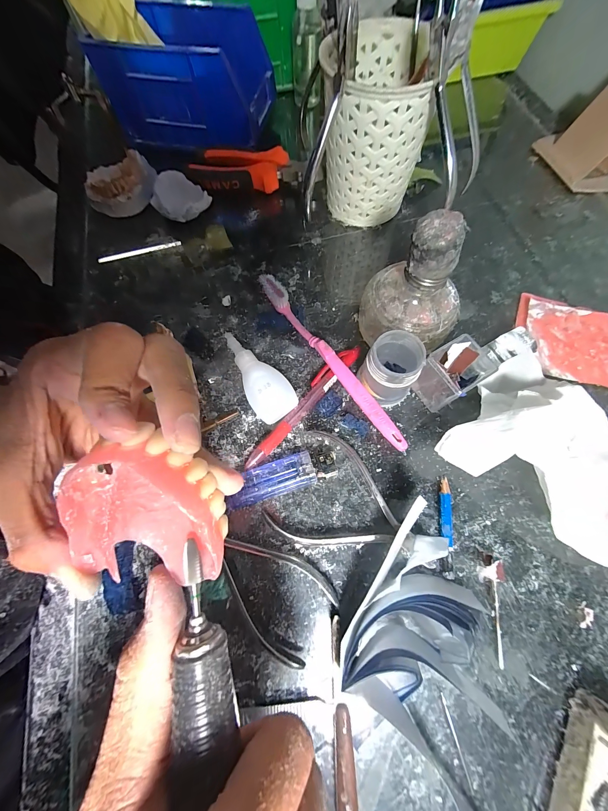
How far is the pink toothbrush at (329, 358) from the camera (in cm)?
23.9
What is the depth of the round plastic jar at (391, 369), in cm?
21.8
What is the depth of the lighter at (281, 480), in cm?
21.1
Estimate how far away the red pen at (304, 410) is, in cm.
23.1
